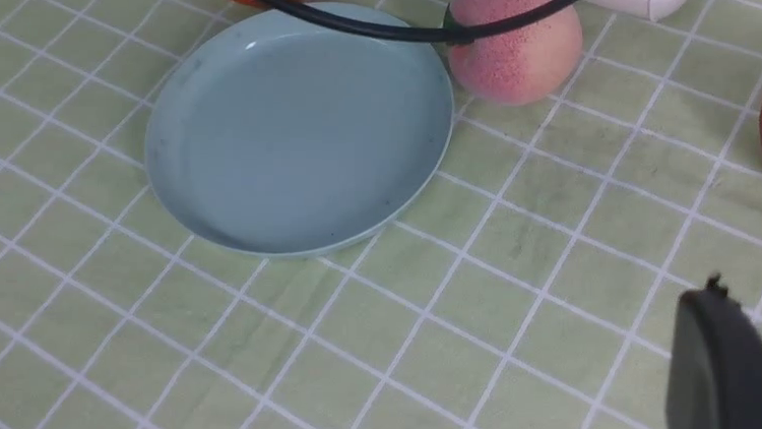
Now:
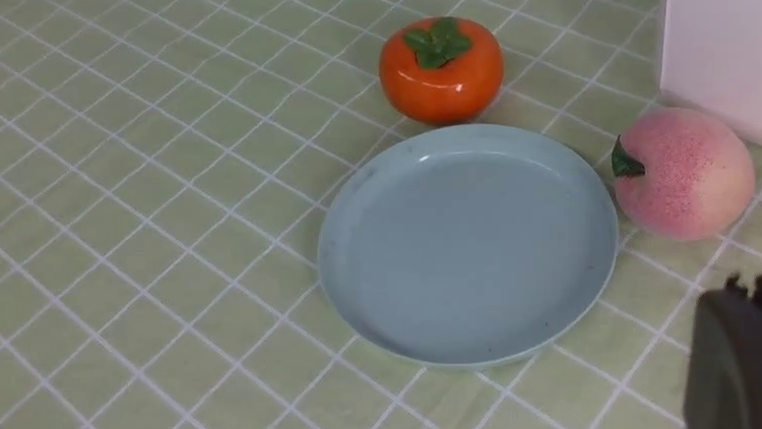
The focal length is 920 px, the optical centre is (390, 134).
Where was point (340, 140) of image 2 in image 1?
[164, 31]
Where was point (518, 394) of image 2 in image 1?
[362, 274]
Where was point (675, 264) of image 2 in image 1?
[510, 129]
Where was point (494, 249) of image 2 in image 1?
[331, 131]
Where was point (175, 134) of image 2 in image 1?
out of view
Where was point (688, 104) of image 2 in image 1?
out of view
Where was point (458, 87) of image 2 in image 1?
out of view
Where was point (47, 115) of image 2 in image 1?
out of view
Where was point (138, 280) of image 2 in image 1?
out of view
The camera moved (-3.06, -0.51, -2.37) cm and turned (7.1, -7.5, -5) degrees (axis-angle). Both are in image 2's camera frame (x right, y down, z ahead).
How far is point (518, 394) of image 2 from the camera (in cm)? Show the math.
Match in image 1: (362, 274)
Lens distortion: small
Without the rotation = (362, 274) rotated by (-7.1, 7.5, 5) degrees = (466, 397)
Shift in x = 466 - 518 = -52 px
Pixels from centre = 466 - 390 = 76 px
Depth = (focal length * move right - pixels from centre * move ahead) / shift = (920 * (-3.06) - 76 * (-2.37)) / (-52) = (-2815.2 - (-180.12)) / (-52) = -2635.08 / (-52) = 50.7 cm
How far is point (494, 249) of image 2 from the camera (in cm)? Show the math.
Match in image 1: (331, 131)
Lens distortion: small
Without the rotation = (331, 131) rotated by (-7.1, 7.5, 5) degrees = (447, 246)
Shift in x = 447 - 494 = -47 px
Pixels from centre = 447 - 390 = 57 px
Depth = (focal length * move right - pixels from centre * move ahead) / shift = (920 * (-3.06) - 57 * (-2.37)) / (-47) = (-2815.2 - (-135.09)) / (-47) = -2680.11 / (-47) = 57.0 cm
